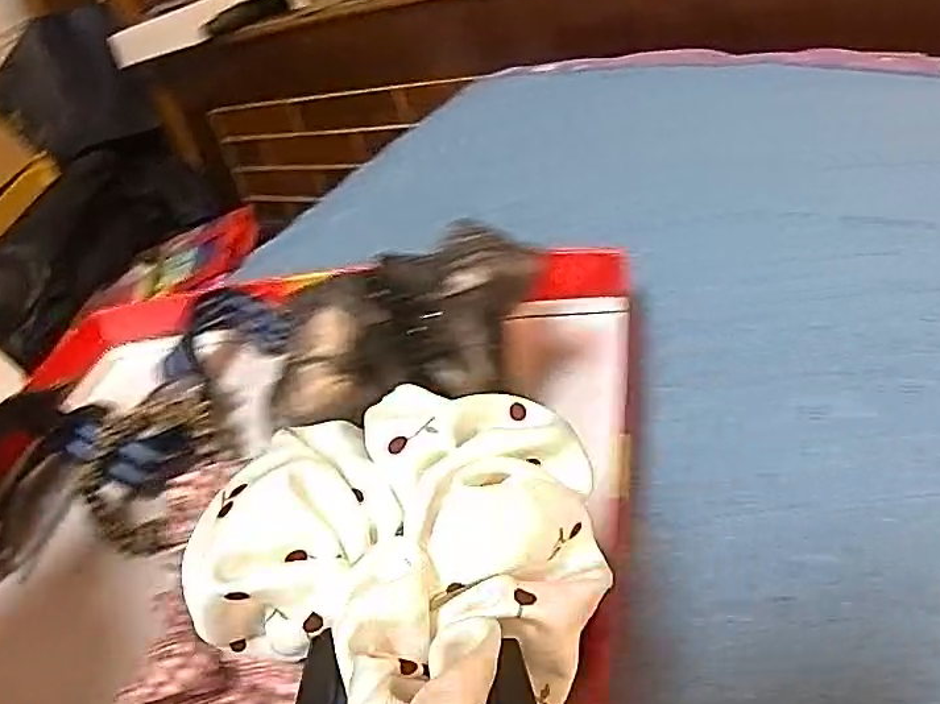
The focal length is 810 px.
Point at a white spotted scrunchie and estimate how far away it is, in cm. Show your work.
Position in the image: (430, 525)
Edges: (207, 510), (562, 702)
Size in pixels = sqrt((562 - 207)^2 + (702 - 510)^2) = 404 px
Real size ≈ 6.5 cm
Distance from the camera = focal length * real size / size in pixels = 810 * 6.5 / 404 = 13.0 cm
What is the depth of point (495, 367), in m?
0.251
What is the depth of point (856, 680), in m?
0.173
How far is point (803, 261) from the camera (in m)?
0.319
